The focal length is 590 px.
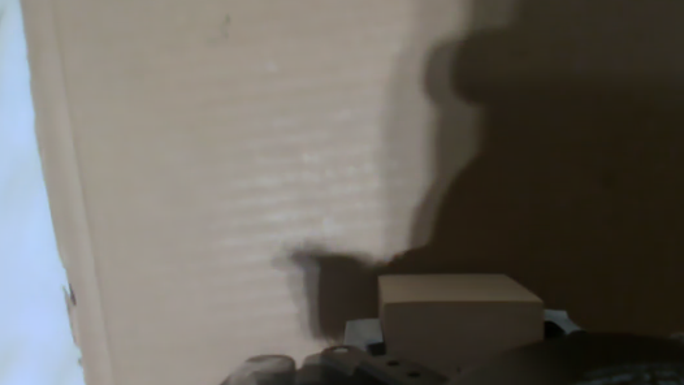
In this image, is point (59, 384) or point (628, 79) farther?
point (59, 384)

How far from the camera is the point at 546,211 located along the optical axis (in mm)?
239

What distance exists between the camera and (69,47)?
24.2 centimetres

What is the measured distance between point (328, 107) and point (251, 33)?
0.140 feet

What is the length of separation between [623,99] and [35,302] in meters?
0.257

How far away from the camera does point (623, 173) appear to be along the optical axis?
0.236m

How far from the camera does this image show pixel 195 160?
243 millimetres

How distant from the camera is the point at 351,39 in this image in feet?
0.778

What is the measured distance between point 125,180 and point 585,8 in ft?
0.649

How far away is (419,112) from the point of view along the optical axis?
23.8cm

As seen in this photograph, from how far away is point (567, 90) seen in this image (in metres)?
0.235

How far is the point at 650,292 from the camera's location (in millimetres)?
239

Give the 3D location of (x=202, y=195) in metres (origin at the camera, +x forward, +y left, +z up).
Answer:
(0.244, 0.058, -0.001)

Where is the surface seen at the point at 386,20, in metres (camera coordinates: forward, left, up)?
(0.236, -0.018, 0.069)

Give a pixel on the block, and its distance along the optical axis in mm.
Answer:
[459,314], 166 mm

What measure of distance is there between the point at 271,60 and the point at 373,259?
0.091 meters
